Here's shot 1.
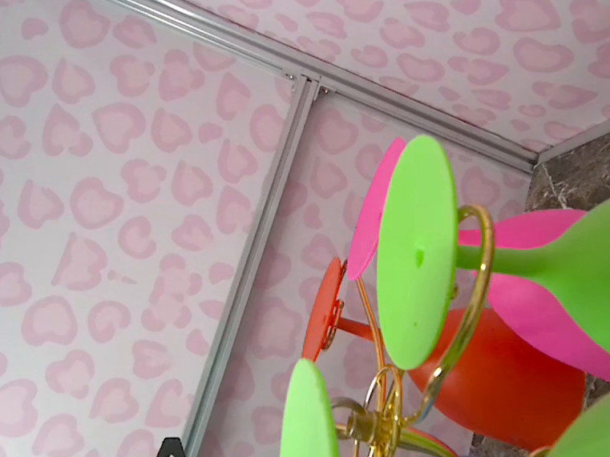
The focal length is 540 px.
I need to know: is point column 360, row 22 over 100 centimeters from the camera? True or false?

False.

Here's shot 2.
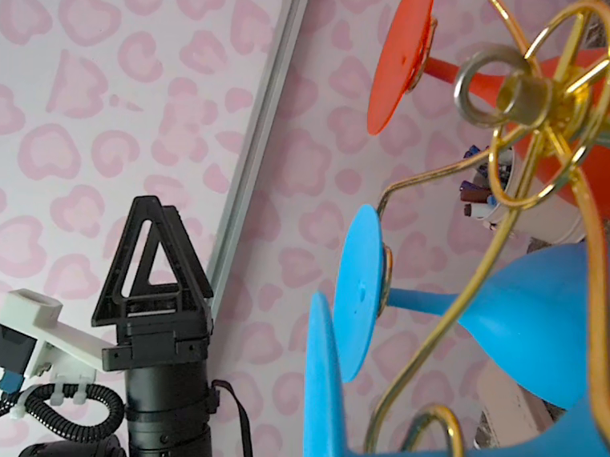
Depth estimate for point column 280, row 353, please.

It's roughly 75.0 centimeters from the lens.

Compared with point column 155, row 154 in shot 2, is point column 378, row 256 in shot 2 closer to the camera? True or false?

True.

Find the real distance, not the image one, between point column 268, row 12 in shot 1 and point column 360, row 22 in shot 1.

The distance is about 14.5 centimeters.

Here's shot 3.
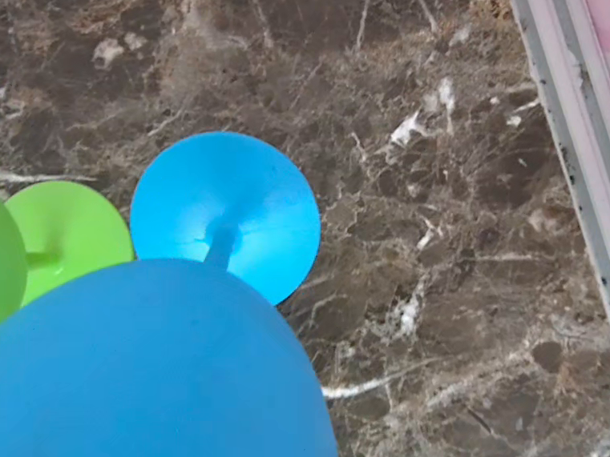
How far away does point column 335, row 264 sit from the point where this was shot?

I'd say 28.2 centimeters.

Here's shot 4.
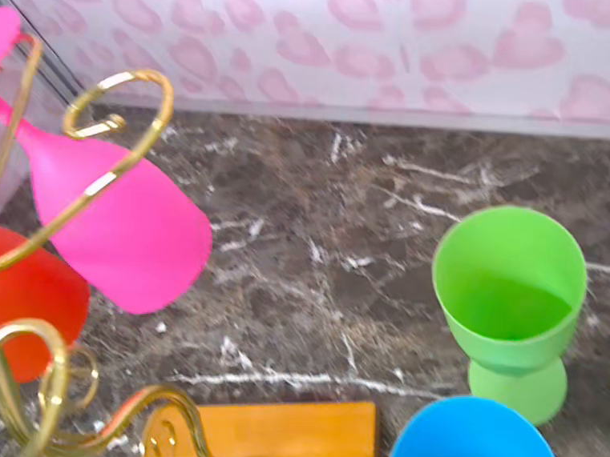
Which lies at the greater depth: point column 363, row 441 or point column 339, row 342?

Point column 339, row 342 is the farther one.

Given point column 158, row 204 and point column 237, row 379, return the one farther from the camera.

Point column 237, row 379 is further.

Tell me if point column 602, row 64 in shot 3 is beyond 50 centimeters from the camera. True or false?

False.

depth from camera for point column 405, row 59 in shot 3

Point column 405, row 59 in shot 3 sits about 28.3 centimeters away.

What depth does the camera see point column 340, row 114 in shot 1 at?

It's roughly 88.2 centimeters from the lens.

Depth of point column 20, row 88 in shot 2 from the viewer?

Roughly 68.8 centimeters.

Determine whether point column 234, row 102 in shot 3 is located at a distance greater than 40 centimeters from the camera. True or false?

False.

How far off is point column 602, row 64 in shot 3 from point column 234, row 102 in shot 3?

They're about 23.3 centimeters apart.

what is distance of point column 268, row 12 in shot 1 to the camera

Looks like 78.9 centimeters.

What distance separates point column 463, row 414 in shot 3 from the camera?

Looks like 28.2 centimeters.

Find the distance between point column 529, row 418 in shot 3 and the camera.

Depth: 28.2 centimeters.

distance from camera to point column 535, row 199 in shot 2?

The depth is 14.5 centimeters.

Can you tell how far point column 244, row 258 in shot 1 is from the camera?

Roughly 80.6 centimeters from the viewpoint.

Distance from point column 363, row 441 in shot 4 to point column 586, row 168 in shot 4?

Around 31.8 centimeters.

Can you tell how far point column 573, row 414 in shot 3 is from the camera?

Looks like 28.2 centimeters.

